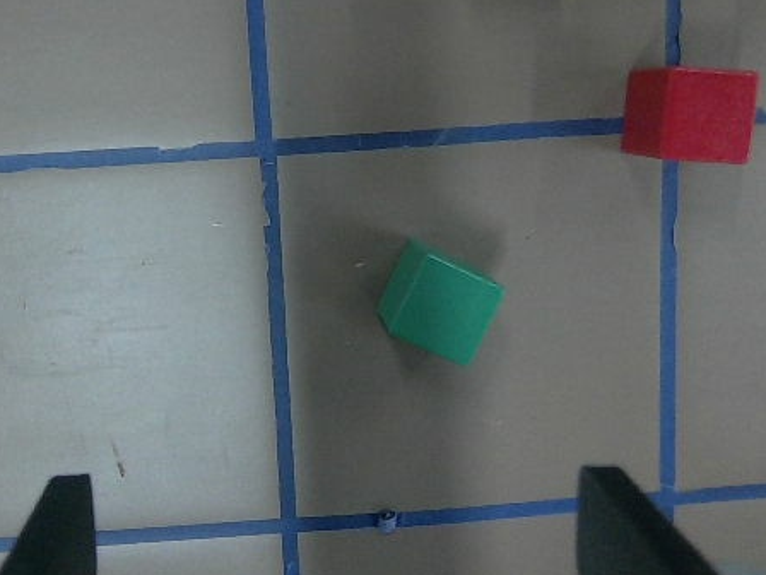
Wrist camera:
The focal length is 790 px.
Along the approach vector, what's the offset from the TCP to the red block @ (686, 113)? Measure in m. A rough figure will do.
0.27 meters
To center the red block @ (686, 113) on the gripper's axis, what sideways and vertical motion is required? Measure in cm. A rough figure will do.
20 centimeters to the right, then 7 centimeters up
